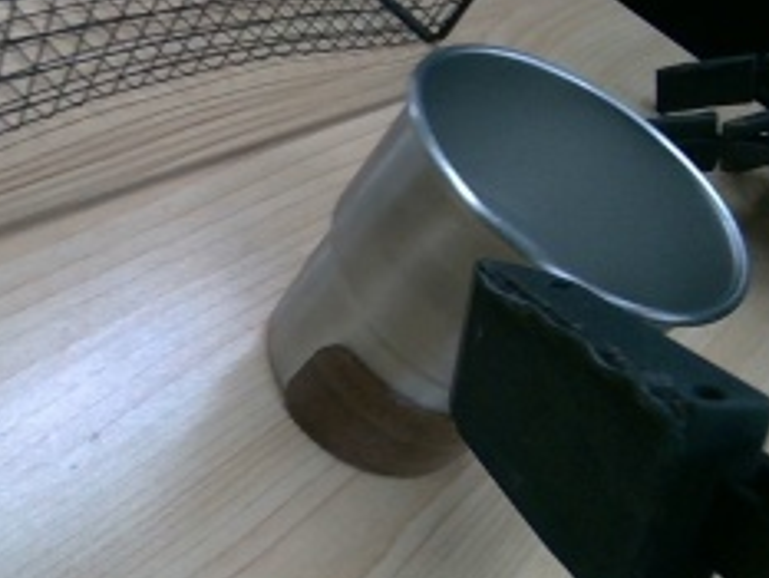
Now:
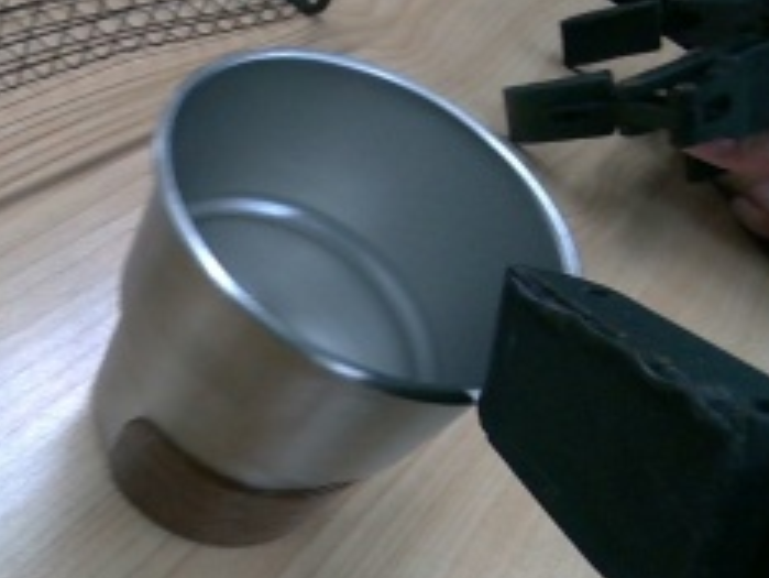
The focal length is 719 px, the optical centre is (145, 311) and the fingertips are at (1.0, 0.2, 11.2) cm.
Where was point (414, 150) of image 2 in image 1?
[591, 147]
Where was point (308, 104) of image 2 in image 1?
[508, 98]
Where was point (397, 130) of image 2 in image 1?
[579, 129]
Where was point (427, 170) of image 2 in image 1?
[600, 165]
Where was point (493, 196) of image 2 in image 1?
[660, 189]
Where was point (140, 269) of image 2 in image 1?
[375, 205]
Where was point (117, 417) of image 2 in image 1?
[305, 348]
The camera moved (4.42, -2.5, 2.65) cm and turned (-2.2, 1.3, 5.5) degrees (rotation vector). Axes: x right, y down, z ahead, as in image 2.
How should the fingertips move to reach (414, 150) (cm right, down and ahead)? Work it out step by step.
Same point in image 1: (591, 147)
Lens distortion: small
Corrected for the turn = (591, 147) rotated by (2.2, -1.3, -5.5) degrees = (554, 79)
Parallax in x = 554 - 414 = 140 px
Pixels from centre = 554 - 145 = 409 px
Depth = (focal length · move right - pixels from centre · move ahead) / parallax = (719 · 4.42 - 409 · 2.65) / 140 = (3177.98 - 1083.85) / 140 = 2094.13 / 140 = 15.0 cm
Right of the camera = (x - centre x) · depth / focal length = (414 - 145) · 15.0 / 719 = 5.6 cm
Down from the camera = (y - centre y) · depth / focal length = (150 - 311) · 15.0 / 719 = -3.4 cm
Offset = (right, down, depth) - fingertips = (5.6, -3.4, 15.0) - (1.0, 0.2, 11.2) = (4.6, -3.6, 3.8) cm
Would closing now pinch that exact spot? no
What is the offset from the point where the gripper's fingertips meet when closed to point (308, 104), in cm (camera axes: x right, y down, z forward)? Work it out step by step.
Same point in image 1: (508, 98)
Lens distortion: small
Corrected for the turn = (508, 98) rotated by (2.2, -1.3, -5.5) degrees = (469, 37)
Parallax in x = 469 - 308 = 161 px
Pixels from centre = 469 - 145 = 324 px
Depth = (focal length · move right - pixels from centre · move ahead) / parallax = (719 · 4.42 - 324 · 2.65) / 161 = (3177.98 - 858.6) / 161 = 2319.38 / 161 = 14.4 cm
Right of the camera = (x - centre x) · depth / focal length = (308 - 145) · 14.4 / 719 = 3.3 cm
Down from the camera = (y - centre y) · depth / focal length = (104 - 311) · 14.4 / 719 = -4.1 cm
Offset = (right, down, depth) - fingertips = (3.3, -4.1, 14.4) - (1.0, 0.2, 11.2) = (2.3, -4.3, 3.2) cm
Would closing now pinch that exact spot? no
